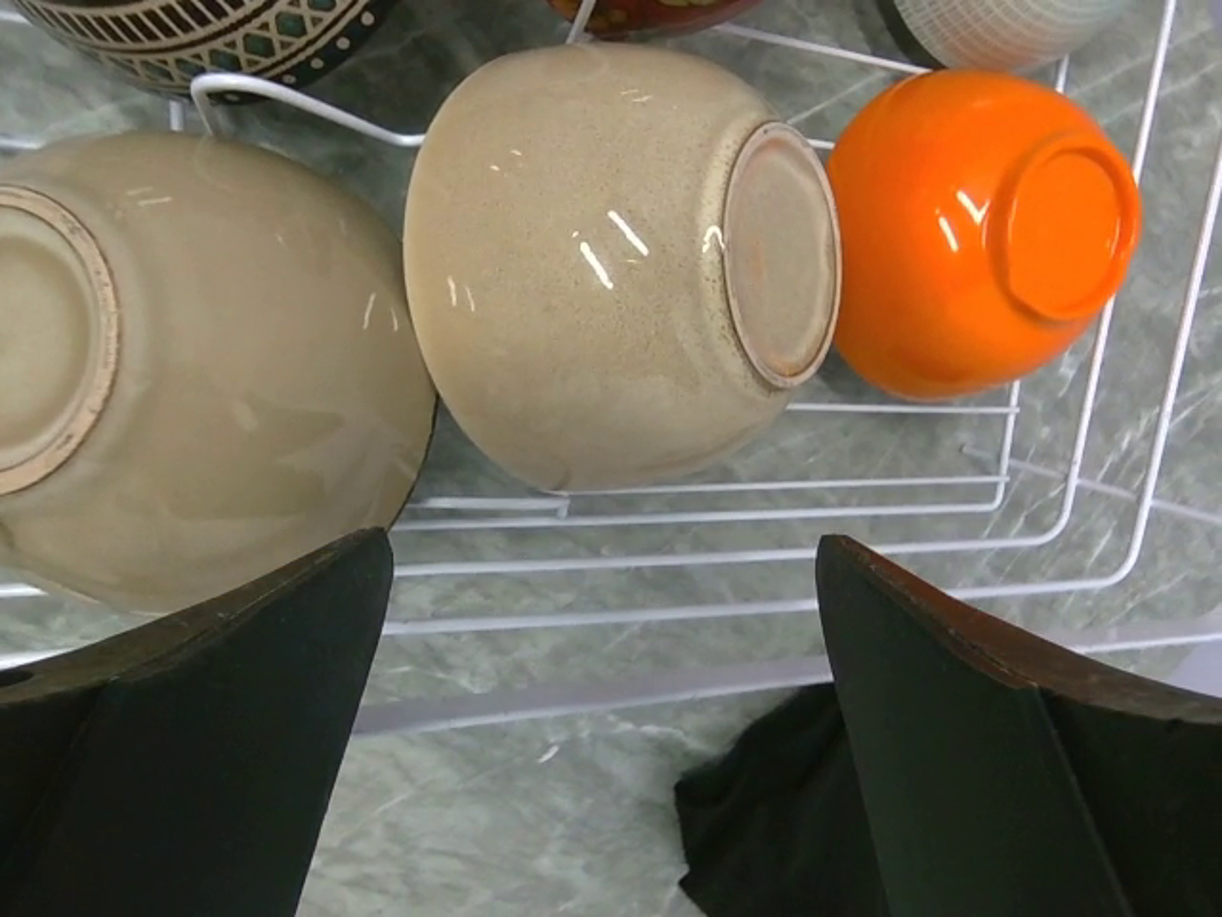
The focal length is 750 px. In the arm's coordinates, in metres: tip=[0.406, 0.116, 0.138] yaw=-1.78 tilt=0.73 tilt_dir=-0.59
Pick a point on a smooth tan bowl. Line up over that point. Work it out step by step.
Smooth tan bowl: at (625, 239)
Where the gripper would land: (553, 495)
Gap right in the picture ≈ 0.008 m
Gap up in the picture ≈ 0.060 m
Picture right, in the arm's axes = (cos(yaw), sin(yaw)) = (cos(-1.78), sin(-1.78)) = (-0.208, -0.978)
Picture up, in the arm's axes = (-sin(yaw), cos(yaw)) = (0.978, -0.208)
Move = gap right * picture right + gap up * picture up = 0.008 * (-0.208, -0.978) + 0.060 * (0.978, -0.208) = (0.057, -0.020) m
Target = tip + move = (0.406, 0.116) + (0.057, -0.020) = (0.463, 0.096) m
Length of the move = sqrt(0.057^2 + (-0.020)^2) = 0.060 m
Lined up before the move (within 0.02 m)? 0.060 >= 0.02, so no
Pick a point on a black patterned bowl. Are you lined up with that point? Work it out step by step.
Black patterned bowl: at (159, 42)
Where the gripper would land: (553, 495)
Gap right in the picture ≈ -0.078 m
Gap up in the picture ≈ 0.098 m
Picture right, in the arm's axes = (cos(yaw), sin(yaw)) = (cos(-1.78), sin(-1.78)) = (-0.208, -0.978)
Picture up, in the arm's axes = (-sin(yaw), cos(yaw)) = (0.978, -0.208)
Move = gap right * picture right + gap up * picture up = -0.078 * (-0.208, -0.978) + 0.098 * (0.978, -0.208) = (0.112, 0.056) m
Target = tip + move = (0.406, 0.116) + (0.112, 0.056) = (0.518, 0.172) m
Length of the move = sqrt(0.112^2 + 0.056^2) = 0.125 m
Lined up (within 0.02 m)? 0.125 >= 0.02, so no
